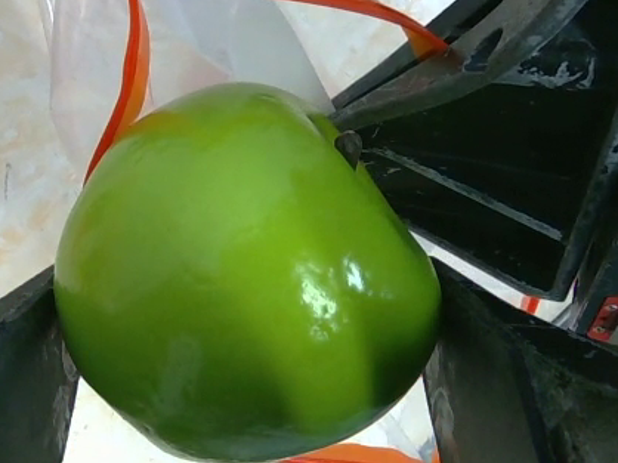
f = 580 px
<question>What does the green apple at pixel x=247, y=296 measure across in centimetres? Roughly is fine.</question>
<answer>7</answer>
<question>Find the distance between the green apple at pixel x=247, y=296 and the camera. Measure in centimetres. Roughly is fine.</question>
<answer>10</answer>
